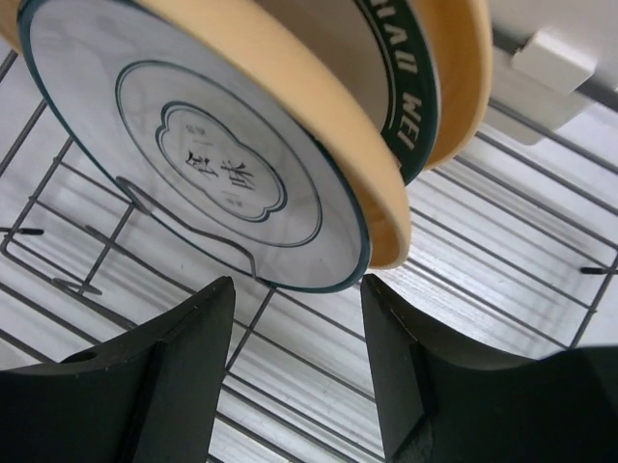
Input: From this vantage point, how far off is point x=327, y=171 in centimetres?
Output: 13.2 cm
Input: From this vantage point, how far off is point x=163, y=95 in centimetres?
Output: 15.7 cm
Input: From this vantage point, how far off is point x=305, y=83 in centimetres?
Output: 9.1 cm
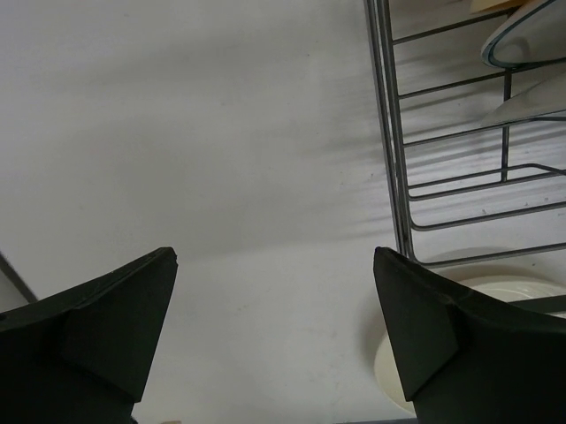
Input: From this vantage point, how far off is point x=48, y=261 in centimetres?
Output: 31.8 cm
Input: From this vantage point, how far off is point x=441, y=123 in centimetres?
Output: 23.1 cm
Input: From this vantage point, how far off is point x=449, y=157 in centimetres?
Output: 24.3 cm
